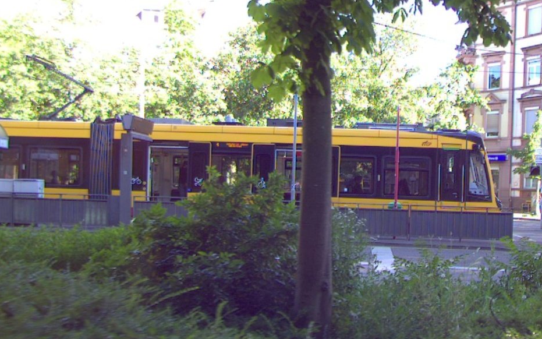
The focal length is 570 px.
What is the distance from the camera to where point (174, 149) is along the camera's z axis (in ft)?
70.0

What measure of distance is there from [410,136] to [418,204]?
2.09 m

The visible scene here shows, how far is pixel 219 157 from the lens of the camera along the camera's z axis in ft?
70.2

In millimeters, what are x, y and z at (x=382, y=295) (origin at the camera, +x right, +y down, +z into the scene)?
(1199, 1297, 5998)

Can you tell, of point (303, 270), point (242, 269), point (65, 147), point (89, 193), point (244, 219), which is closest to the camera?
point (303, 270)

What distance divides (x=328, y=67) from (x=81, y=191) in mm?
16387

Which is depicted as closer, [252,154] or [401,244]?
[401,244]

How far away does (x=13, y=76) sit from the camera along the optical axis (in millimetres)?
38347

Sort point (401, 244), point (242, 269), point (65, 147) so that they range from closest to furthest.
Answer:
point (242, 269)
point (401, 244)
point (65, 147)

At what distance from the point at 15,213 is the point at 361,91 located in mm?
22348

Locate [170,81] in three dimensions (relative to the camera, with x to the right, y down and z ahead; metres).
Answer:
(-6.01, -5.11, 36.26)

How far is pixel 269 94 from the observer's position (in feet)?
14.2

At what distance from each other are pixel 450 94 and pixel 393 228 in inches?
1133

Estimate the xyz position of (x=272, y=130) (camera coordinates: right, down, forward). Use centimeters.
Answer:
(7, -117, 1844)

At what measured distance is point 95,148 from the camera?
1938 centimetres

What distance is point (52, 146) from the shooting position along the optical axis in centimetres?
2202

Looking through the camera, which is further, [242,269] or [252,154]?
[252,154]

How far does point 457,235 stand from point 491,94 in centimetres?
3044

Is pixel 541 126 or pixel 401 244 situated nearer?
pixel 401 244

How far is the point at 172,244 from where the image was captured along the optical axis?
5.53 metres

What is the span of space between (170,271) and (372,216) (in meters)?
11.5

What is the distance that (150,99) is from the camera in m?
39.5

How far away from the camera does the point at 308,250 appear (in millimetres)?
4308
